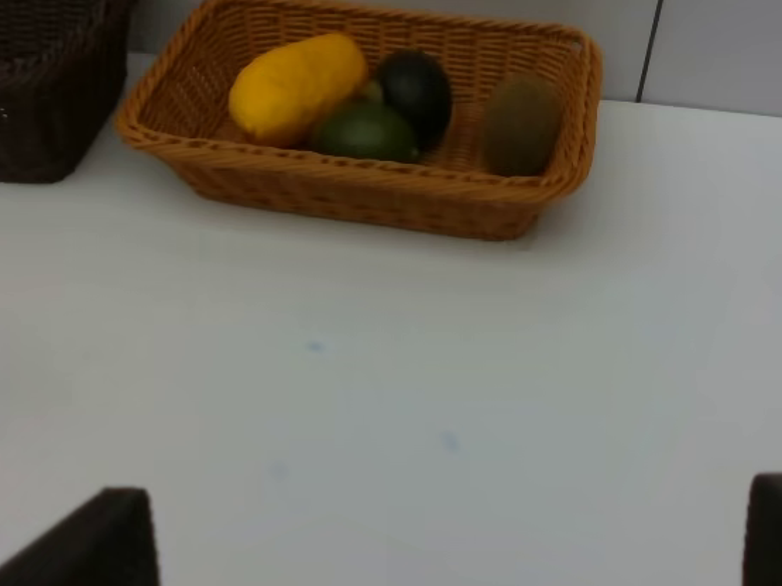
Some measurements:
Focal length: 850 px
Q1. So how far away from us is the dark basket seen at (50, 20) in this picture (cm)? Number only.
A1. 67.5

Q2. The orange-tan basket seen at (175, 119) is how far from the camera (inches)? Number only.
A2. 22.9

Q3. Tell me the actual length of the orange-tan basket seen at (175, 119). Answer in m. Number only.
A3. 0.297

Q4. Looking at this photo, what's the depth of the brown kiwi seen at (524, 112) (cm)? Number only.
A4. 56.0

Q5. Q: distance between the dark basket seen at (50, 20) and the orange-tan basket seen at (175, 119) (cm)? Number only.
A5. 18.4

